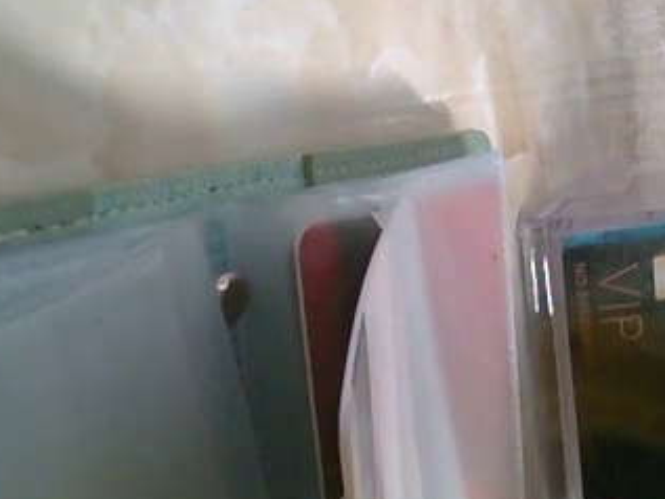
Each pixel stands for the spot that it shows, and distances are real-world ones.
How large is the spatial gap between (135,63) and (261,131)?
0.02 metres

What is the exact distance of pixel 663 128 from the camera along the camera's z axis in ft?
1.23

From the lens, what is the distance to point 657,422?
0.683 feet

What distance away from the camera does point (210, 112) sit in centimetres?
10.7

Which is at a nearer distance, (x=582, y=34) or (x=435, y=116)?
(x=435, y=116)

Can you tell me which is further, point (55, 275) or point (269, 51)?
point (269, 51)

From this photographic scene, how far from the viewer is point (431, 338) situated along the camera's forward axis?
0.12 meters

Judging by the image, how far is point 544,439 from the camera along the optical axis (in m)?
0.21

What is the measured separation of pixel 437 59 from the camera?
0.17 metres

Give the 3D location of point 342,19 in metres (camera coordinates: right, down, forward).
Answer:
(0.002, -0.038, 0.135)

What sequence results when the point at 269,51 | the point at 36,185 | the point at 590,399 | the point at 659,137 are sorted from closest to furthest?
the point at 36,185, the point at 269,51, the point at 590,399, the point at 659,137

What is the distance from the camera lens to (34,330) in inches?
3.23

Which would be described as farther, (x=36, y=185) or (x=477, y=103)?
(x=477, y=103)

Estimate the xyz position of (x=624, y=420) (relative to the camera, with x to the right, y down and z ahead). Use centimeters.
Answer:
(7.5, 4.4, 21.0)

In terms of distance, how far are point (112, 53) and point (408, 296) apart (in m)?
0.05

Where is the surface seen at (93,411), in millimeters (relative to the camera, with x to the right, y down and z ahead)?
(-25, 17, 87)

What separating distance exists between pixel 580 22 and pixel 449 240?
160mm

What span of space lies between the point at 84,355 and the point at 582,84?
0.683ft

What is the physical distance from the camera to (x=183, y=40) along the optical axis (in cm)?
10.3

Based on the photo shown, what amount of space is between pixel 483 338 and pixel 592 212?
0.08 m

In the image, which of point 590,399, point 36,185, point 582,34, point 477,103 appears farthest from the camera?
point 582,34

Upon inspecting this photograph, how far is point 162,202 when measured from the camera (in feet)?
0.32
